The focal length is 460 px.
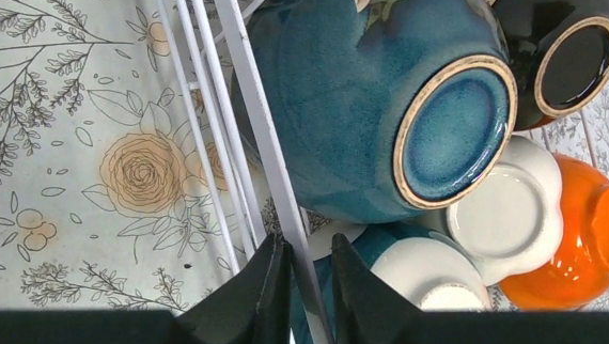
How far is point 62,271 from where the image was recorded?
199 mm

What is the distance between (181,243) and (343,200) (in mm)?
94

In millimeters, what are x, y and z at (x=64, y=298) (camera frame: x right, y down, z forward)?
(-103, 54, 198)

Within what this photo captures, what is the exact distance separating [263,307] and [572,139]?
424 millimetres

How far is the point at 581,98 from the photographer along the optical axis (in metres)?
0.24

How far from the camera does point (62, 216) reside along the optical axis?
7.94 inches

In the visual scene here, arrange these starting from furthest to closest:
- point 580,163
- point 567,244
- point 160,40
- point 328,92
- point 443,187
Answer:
point 580,163
point 567,244
point 160,40
point 443,187
point 328,92

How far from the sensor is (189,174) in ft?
0.76

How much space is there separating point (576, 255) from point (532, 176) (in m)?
0.07

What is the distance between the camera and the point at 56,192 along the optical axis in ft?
0.66

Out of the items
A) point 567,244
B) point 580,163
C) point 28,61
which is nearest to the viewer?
point 28,61

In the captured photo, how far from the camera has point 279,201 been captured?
13.1 cm

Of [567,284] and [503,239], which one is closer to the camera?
[503,239]

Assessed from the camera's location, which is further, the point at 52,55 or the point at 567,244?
the point at 567,244

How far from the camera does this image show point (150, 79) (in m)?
0.23

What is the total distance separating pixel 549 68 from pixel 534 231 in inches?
3.28

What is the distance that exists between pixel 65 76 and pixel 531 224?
0.24 meters

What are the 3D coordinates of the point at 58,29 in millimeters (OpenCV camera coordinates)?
(-111, -64, 210)

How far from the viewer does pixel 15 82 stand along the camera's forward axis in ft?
0.65

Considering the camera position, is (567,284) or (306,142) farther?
(567,284)

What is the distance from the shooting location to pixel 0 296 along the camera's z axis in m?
0.19

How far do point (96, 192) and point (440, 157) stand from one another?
15.1cm

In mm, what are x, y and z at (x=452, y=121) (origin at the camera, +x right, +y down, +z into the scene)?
(53, -18, 162)
